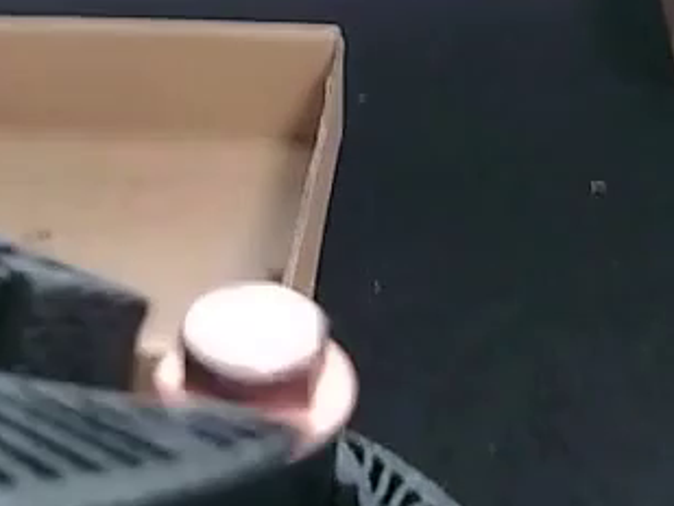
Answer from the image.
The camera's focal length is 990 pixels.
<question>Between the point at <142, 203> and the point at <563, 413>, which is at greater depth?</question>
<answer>the point at <142, 203></answer>
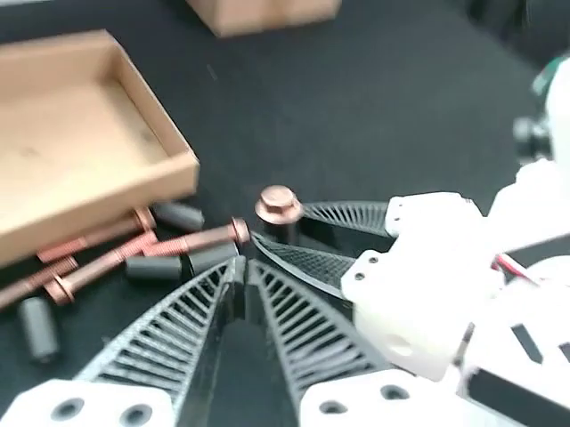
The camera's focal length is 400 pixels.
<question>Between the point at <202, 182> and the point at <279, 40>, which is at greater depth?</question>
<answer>the point at <279, 40></answer>
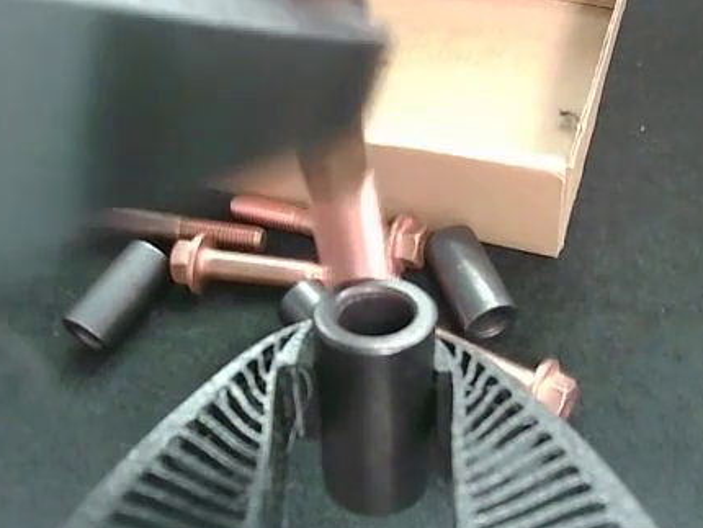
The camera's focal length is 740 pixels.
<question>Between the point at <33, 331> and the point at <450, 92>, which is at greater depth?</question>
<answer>the point at <450, 92></answer>
